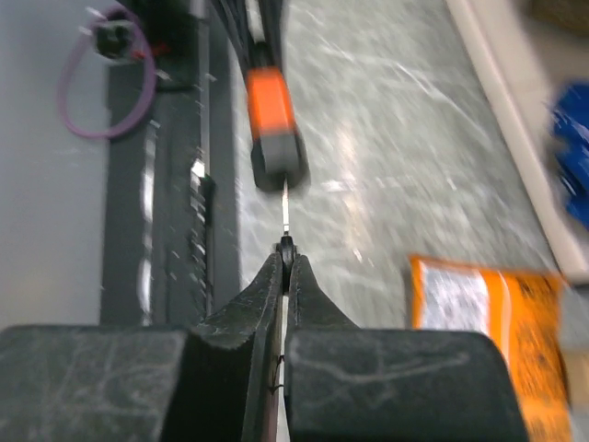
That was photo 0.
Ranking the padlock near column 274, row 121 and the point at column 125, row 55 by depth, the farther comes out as the point at column 125, row 55.
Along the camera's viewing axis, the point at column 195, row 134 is 45.2 cm out.
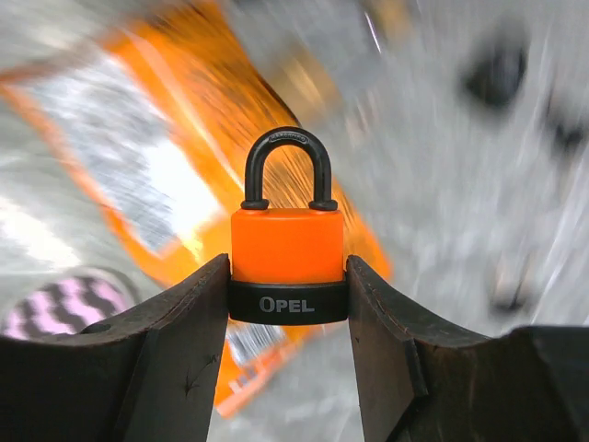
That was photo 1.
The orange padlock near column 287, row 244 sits 12.8 cm from the camera.
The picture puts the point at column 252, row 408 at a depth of 28.8 cm.
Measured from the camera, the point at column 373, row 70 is 33.1 cm away.
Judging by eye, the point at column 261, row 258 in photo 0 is 41.1 cm from the camera.
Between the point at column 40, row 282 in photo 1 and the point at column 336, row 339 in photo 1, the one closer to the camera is the point at column 40, row 282 in photo 1.
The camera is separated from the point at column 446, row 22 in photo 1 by 35.3 cm.
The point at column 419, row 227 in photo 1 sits 33.2 cm from the camera.
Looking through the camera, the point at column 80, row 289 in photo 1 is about 25.0 cm away.
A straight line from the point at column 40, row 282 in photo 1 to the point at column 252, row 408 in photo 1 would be 18.6 cm long.
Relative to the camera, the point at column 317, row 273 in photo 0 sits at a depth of 40.5 cm.
